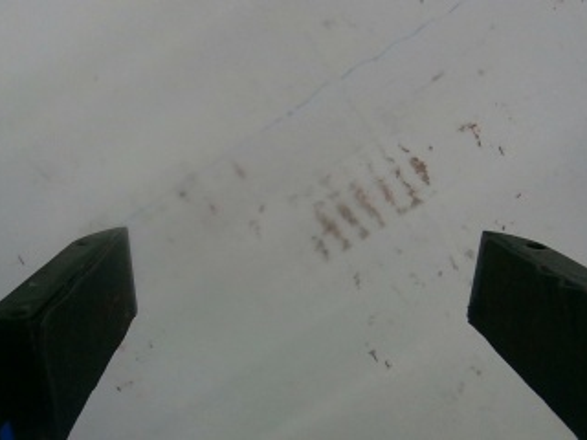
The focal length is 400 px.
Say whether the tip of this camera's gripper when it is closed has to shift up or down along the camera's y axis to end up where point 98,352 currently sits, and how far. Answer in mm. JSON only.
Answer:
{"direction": "down", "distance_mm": 19}

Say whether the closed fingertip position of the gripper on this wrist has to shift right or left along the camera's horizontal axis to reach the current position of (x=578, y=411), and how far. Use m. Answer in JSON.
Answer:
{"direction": "right", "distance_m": 0.046}

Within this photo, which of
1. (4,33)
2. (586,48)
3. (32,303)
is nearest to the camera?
(32,303)

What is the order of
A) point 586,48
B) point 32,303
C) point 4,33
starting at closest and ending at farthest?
point 32,303 < point 4,33 < point 586,48

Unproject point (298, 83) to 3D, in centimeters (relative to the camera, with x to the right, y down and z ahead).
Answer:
(0.2, -6.6, 19.3)

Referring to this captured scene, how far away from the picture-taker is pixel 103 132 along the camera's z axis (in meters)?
0.183

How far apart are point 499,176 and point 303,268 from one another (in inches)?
4.42

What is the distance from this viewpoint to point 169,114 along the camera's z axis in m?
0.187

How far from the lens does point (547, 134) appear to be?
0.216 metres

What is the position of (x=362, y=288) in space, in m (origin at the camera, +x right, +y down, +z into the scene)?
(0.036, 0.036, 0.213)

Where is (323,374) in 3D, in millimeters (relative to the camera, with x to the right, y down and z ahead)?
(16, 84, 217)

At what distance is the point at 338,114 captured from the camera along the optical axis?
0.651ft

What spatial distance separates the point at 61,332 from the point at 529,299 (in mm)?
83

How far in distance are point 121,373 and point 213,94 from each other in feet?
0.492

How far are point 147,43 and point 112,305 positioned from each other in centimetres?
14.3

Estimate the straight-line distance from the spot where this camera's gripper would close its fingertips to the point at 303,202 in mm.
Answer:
90

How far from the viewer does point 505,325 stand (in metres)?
0.085

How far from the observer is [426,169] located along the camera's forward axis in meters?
0.209

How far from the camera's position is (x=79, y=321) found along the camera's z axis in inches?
2.70

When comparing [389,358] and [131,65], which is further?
[389,358]

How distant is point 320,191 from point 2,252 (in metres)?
0.160

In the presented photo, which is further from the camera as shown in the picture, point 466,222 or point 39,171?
point 466,222

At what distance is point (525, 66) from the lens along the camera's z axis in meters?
0.209

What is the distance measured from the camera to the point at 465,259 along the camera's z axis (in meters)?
0.218

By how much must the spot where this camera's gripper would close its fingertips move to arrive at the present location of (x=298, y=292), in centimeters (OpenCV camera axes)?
(0.2, 3.0, 9.4)

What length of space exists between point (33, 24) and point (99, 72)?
0.036 m

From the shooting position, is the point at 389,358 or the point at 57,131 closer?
the point at 57,131
